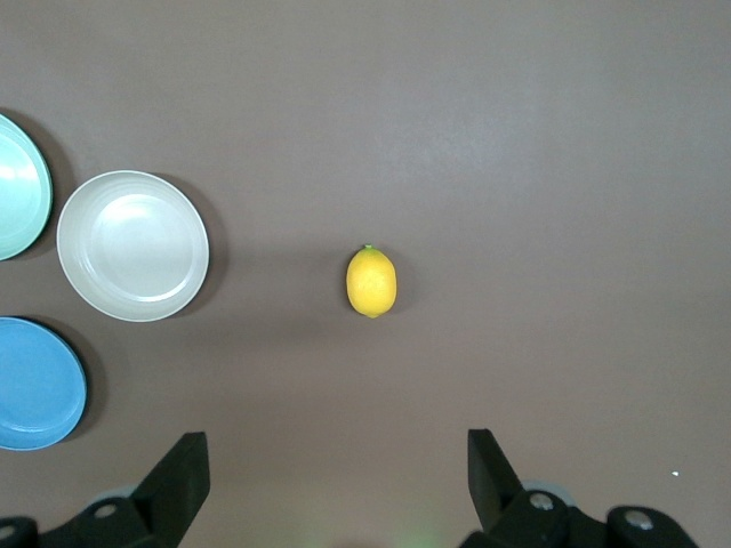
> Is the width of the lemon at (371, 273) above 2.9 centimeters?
yes
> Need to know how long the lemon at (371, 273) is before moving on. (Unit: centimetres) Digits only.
8.9
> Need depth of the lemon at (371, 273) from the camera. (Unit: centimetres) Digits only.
53.9
